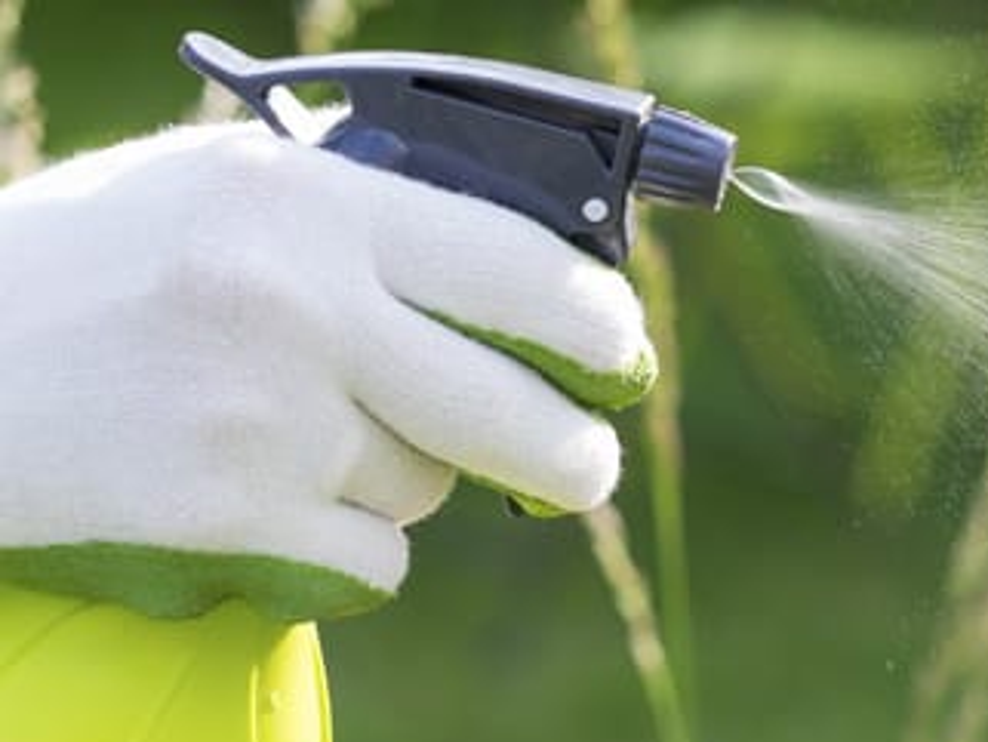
Would the surface at (x=570, y=321) be more than 1.8 m from the camera in this shot?
No.
Along the viewing direction, how far away is the black spray nozzle? Reply in plain English.
The camera sees the black spray nozzle at a depth of 0.923 m.
Distance between the black spray nozzle at pixel (x=500, y=130) and the surface at (x=201, y=260) please
Reply in plain English.
Measured in 3D, the distance from the black spray nozzle at pixel (x=500, y=130) to the surface at (x=201, y=260) is 0.070 m.
What's the distance to the surface at (x=201, y=260) from the camera position? Reply in plain English.
The camera is separated from the surface at (x=201, y=260) by 0.897 m.
What's the z-distance of the surface at (x=84, y=666) from the camera? Reply in plain English.
Looking through the camera, the surface at (x=84, y=666) is about 0.926 m away.
